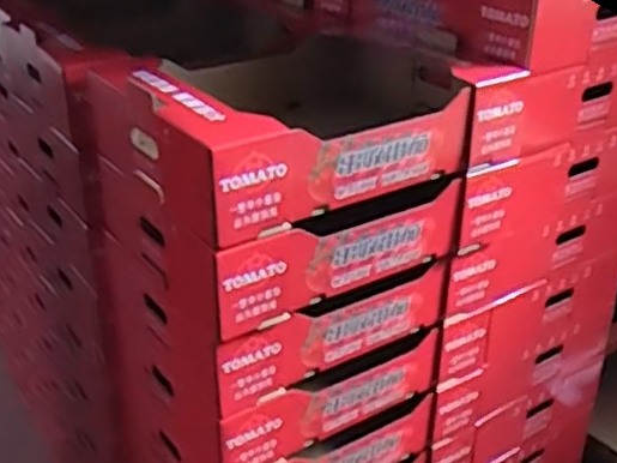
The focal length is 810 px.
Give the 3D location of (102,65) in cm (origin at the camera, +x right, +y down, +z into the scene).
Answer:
(-24.5, -19.7, 95.7)

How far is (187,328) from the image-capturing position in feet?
3.034

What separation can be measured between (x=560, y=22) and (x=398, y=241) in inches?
12.00

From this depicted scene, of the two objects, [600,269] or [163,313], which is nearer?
[163,313]

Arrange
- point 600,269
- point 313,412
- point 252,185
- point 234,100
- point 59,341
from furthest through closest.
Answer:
point 59,341 → point 600,269 → point 234,100 → point 313,412 → point 252,185

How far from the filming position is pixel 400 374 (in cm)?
99.2

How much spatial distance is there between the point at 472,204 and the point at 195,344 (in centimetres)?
35.6

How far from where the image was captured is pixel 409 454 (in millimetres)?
1073

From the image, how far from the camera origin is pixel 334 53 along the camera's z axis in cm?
107.5

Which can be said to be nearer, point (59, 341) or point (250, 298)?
point (250, 298)

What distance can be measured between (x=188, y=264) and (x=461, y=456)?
52.6cm

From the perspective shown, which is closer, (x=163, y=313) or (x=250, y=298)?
(x=250, y=298)

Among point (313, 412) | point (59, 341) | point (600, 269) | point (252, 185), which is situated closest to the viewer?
point (252, 185)

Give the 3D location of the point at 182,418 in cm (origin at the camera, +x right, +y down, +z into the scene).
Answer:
(-15.4, 22.9, 99.0)

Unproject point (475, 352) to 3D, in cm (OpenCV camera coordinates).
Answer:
(21.9, 15.8, 106.4)

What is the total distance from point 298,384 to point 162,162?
0.289m

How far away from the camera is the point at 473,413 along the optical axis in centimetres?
112.1

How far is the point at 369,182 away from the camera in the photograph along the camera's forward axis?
0.824 metres

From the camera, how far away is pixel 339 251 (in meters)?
0.842

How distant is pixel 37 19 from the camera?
1145mm

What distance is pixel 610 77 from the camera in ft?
3.307

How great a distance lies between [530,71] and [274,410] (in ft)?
1.531

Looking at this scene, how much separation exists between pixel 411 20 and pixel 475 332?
409mm
